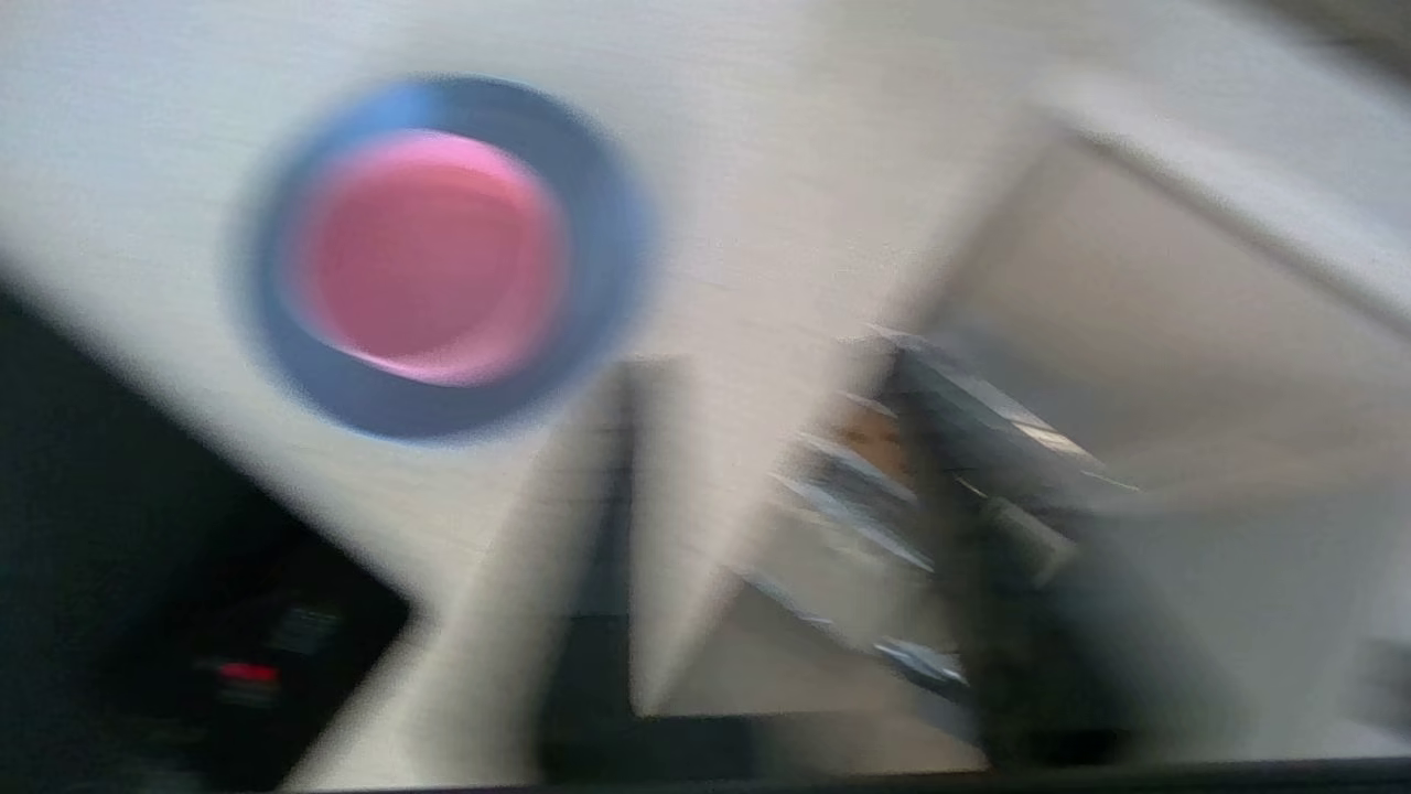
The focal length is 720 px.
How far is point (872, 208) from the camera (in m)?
0.396
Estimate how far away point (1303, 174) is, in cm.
41.6
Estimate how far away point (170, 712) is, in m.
0.324
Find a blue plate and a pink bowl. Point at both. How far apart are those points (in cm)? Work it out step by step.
Blue plate: pixel (330, 376), depth ~ 35.9 cm
Pink bowl: pixel (430, 255), depth ~ 37.5 cm
Offset across the image ~ 7.8 cm
Depth offset = 37.5 - 35.9 = 1.6 cm
Total distance = sqrt(offset across the image**2 + depth offset**2) = sqrt(7.8**2 + 1.6**2) = 8.0 cm
